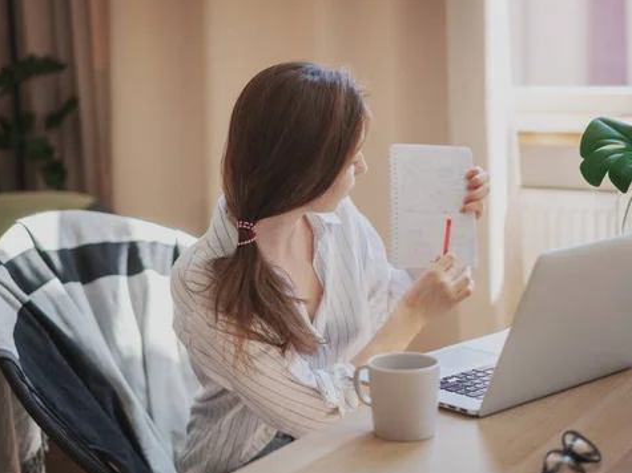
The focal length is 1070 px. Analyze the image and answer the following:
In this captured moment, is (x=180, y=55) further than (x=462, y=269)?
Yes

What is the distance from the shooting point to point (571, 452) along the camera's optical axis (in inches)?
41.5

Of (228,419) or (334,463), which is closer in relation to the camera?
(334,463)

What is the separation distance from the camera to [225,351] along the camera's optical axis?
151 cm

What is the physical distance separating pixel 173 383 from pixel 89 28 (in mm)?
1659

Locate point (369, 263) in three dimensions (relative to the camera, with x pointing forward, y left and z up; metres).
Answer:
(1.89, -0.09, -0.05)

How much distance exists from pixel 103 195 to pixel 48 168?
0.61ft

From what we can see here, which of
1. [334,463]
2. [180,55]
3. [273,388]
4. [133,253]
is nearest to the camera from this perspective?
[334,463]

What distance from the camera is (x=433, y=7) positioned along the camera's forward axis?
2.50 metres

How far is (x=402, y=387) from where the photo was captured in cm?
111

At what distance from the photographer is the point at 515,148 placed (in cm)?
247

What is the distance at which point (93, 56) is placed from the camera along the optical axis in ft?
10.4

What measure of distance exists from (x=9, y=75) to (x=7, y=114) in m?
0.27

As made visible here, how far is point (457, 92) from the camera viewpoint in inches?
96.5

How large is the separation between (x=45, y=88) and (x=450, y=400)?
7.68ft

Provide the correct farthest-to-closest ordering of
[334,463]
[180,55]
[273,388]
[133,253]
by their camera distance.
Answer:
[180,55] → [133,253] → [273,388] → [334,463]

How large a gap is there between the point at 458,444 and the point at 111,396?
717 millimetres

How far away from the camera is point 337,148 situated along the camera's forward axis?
61.5 inches

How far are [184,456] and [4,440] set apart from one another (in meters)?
0.28

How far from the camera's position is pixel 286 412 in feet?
4.87

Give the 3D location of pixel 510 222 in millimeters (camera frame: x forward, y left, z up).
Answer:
(2467, -449, 32)

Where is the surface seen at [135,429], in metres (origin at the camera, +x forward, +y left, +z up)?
(1.67, 0.28, -0.30)
